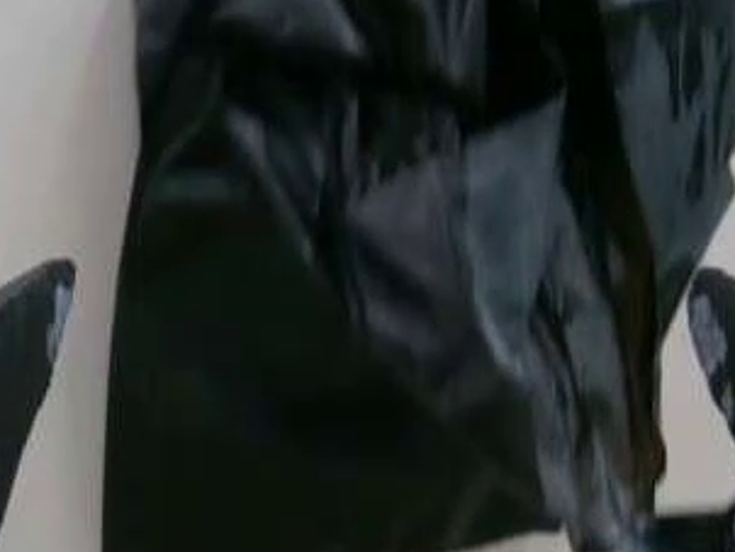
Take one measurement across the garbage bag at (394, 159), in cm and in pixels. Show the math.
Real span ≈ 27.0 cm
Opposite edges: (142, 144), (732, 181)
Span in the image = √((732 − 142)² + (181 − 144)²) = 591 px
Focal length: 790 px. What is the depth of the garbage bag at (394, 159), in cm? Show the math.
Depth = focal length × real span / span in the image = 790 × 27.0 / 591 = 36.1 cm
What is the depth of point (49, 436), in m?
0.390
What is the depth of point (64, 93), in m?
0.354
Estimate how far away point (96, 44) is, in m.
0.355
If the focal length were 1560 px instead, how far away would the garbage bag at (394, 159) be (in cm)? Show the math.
Depth = focal length × real span / span in the image = 1560 × 27.0 / 591 = 71.3 cm
